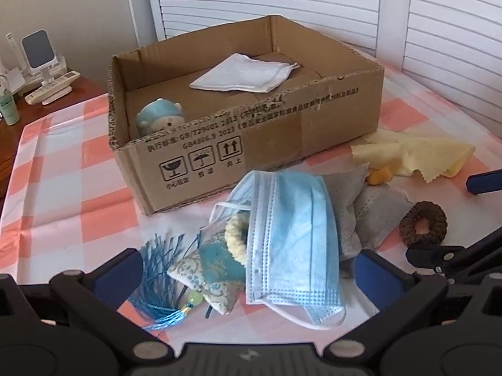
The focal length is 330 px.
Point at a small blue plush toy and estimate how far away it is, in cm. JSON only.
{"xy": [161, 114], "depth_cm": 29.4}
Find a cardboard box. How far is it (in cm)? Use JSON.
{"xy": [231, 134], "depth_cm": 26.1}
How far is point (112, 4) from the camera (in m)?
0.864
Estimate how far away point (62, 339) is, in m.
0.057
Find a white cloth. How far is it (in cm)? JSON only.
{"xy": [238, 73], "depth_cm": 42.0}
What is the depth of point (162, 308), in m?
0.209
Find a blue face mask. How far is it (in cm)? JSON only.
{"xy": [293, 247], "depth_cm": 20.3}
